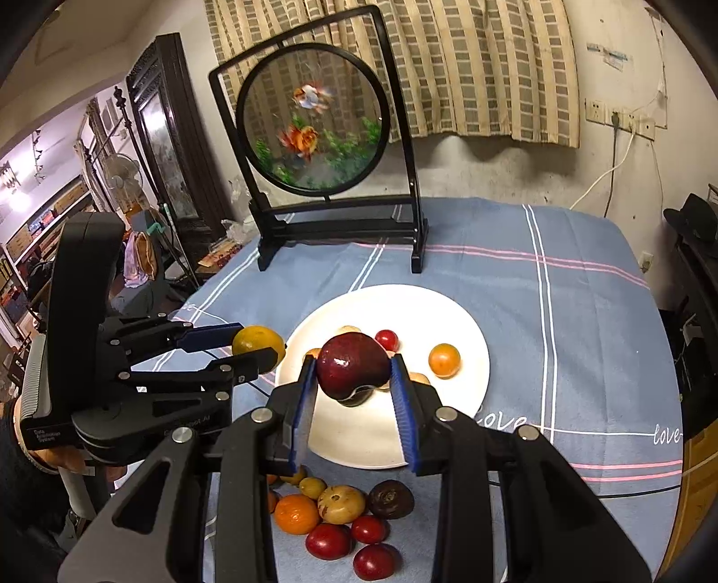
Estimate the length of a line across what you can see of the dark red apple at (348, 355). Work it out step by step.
Physical size ≈ 2.3 cm
Endpoints: (340, 334), (360, 387)
Apparent size = √((360 − 340)² + (387 − 334)²) = 57 px
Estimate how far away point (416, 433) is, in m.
0.067
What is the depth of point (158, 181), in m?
1.443
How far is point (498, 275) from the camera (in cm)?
39.0
